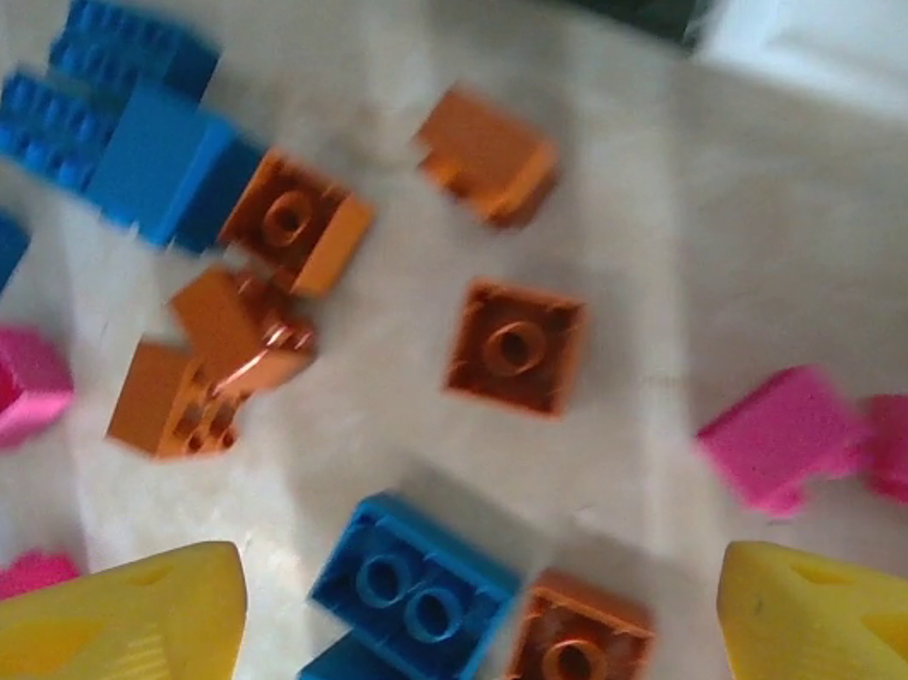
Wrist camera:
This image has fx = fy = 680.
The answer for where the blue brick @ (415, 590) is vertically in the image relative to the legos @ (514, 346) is down.
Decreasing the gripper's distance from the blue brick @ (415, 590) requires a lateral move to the left.
